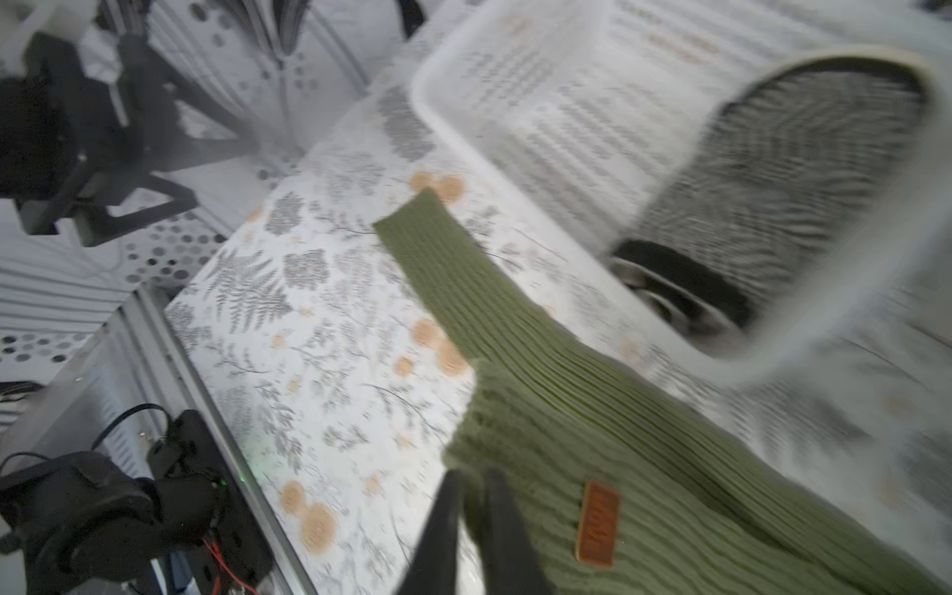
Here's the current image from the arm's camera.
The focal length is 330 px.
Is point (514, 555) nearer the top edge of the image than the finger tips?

No.

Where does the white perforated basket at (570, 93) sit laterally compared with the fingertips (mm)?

It comes to 110 millimetres to the right.

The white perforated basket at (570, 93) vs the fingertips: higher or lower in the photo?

In the photo, the white perforated basket at (570, 93) appears higher than the fingertips.

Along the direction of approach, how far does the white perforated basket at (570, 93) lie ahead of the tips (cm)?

Around 37.8 centimetres to go.

